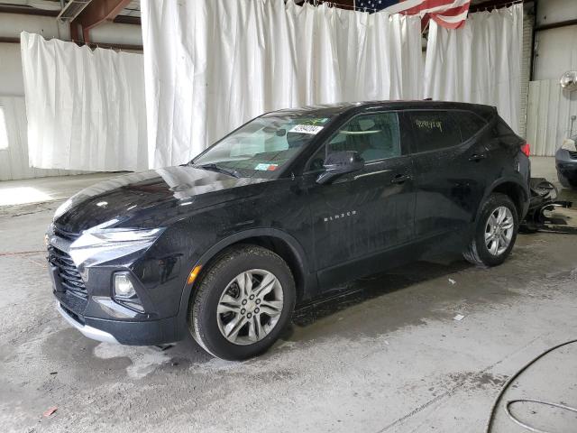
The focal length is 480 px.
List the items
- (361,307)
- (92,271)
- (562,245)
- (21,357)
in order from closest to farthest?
(92,271) → (21,357) → (361,307) → (562,245)

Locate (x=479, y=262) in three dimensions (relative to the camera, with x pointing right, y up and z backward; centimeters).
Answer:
(177, -43, -448)

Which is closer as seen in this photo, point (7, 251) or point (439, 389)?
point (439, 389)

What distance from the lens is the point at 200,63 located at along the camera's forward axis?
224 inches

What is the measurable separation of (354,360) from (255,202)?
1.13 m

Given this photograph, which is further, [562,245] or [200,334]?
[562,245]

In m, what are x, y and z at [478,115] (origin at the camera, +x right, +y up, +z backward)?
(1.73, 0.92, -4.40)

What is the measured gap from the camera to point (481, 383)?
104 inches

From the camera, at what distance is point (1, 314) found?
3.84 m

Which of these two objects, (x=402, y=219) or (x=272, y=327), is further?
(x=402, y=219)

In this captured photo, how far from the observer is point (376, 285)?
4.20m

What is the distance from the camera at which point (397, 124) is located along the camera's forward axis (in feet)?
12.3

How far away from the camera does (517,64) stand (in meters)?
9.29

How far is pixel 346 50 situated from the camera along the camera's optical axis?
7344mm

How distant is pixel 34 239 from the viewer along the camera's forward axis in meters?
6.27

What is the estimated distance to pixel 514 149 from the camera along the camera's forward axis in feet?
14.9

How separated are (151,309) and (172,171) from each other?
1.34 meters

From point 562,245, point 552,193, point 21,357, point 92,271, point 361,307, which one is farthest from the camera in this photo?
point 552,193

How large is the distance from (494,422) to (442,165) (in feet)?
6.98

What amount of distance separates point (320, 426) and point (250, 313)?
0.81 meters

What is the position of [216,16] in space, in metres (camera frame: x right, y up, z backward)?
(-0.87, 2.43, -5.87)

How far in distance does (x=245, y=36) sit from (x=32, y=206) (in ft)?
17.7

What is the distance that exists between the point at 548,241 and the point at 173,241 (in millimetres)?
4593
